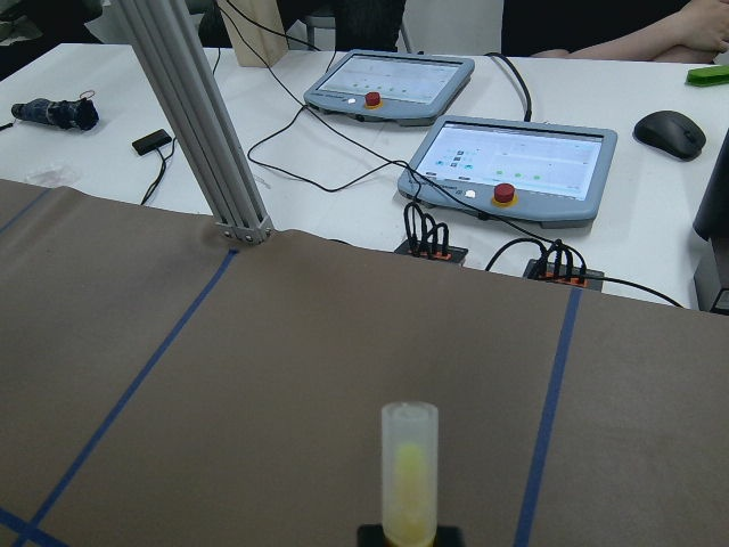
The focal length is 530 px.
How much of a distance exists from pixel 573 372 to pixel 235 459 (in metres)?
0.318

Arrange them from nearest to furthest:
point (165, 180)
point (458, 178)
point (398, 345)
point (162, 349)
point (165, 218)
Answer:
point (398, 345), point (162, 349), point (165, 218), point (458, 178), point (165, 180)

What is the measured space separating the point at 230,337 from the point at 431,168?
1.448 ft

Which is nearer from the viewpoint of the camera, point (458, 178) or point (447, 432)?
point (447, 432)

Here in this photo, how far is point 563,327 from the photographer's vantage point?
513 millimetres

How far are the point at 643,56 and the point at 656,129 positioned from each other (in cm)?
31.6

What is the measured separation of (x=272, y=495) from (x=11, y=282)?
49.7cm

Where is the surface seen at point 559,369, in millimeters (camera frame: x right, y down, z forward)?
(179, 90, 483)

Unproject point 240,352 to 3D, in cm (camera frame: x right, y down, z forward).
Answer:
(-13.1, 8.6, 55.6)

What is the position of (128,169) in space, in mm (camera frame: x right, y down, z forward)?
(-473, -205, 1050)

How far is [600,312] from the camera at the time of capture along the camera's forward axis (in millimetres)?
517

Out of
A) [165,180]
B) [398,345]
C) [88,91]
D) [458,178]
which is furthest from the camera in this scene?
[88,91]

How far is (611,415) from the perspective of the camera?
0.447 metres

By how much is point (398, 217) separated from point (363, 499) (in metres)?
0.476

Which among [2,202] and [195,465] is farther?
[2,202]

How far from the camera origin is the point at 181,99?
0.535 metres

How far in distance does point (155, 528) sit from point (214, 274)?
0.294 metres

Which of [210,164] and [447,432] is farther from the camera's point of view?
[210,164]

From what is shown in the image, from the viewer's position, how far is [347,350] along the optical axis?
0.536 m

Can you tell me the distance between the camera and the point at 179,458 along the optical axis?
485mm

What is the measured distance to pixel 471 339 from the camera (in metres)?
0.522

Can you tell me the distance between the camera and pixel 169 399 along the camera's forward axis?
1.745ft

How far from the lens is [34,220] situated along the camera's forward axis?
78.7 cm
